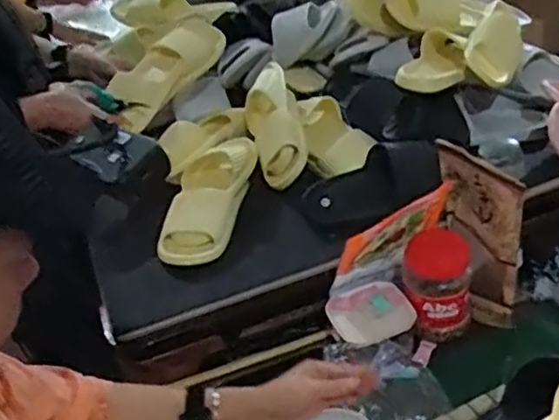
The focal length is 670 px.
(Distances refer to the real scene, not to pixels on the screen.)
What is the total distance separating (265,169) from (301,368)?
0.406 meters

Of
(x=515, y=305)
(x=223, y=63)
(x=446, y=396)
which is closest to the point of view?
(x=446, y=396)

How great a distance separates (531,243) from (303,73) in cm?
53.6

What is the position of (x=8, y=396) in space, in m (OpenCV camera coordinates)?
(-0.249, 0.171, 0.627)

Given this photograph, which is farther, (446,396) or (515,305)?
(515,305)

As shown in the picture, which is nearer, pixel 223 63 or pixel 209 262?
pixel 209 262

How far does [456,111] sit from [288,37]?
353mm

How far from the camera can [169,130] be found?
113.0cm

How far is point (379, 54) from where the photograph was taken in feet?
3.853

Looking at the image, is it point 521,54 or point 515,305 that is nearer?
point 515,305

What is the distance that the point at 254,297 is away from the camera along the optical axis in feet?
3.007

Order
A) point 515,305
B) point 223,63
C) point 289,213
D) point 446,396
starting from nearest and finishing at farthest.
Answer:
point 446,396 → point 515,305 → point 289,213 → point 223,63

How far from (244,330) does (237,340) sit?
20 mm

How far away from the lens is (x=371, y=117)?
109.2 cm

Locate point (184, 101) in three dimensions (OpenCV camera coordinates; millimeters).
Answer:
(-171, -196, 1221)

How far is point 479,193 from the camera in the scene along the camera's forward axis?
87.7 cm

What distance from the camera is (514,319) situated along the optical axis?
88.6cm

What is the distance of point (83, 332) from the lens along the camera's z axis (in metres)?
1.173

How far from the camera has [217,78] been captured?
125.7 cm

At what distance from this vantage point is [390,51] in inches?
46.09

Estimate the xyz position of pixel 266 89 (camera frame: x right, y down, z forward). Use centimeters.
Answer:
(-2.1, -20.5, 114.2)

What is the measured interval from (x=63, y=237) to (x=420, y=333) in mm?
525

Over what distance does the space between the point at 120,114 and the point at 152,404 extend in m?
0.517
